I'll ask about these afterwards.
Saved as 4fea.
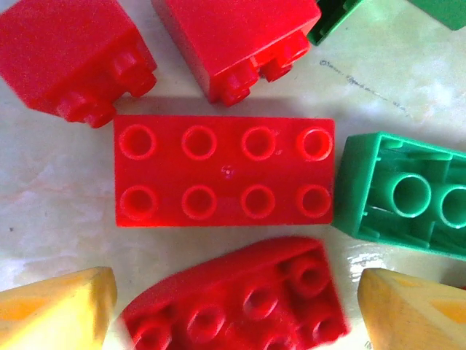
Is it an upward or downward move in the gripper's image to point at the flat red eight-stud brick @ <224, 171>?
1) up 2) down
1
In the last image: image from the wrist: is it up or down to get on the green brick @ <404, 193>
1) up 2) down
1
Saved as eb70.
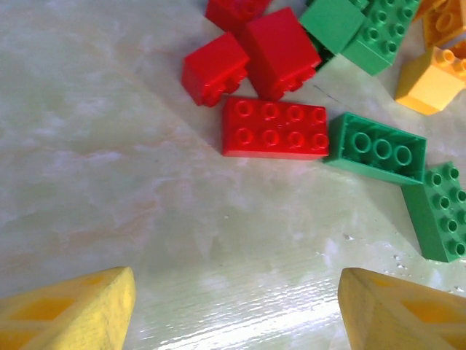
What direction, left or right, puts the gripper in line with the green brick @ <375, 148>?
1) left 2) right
2
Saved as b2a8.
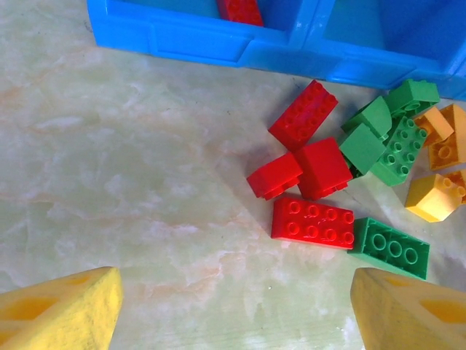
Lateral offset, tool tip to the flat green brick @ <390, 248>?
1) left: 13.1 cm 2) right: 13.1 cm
2
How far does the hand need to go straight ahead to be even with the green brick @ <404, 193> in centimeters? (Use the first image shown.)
0.7 cm
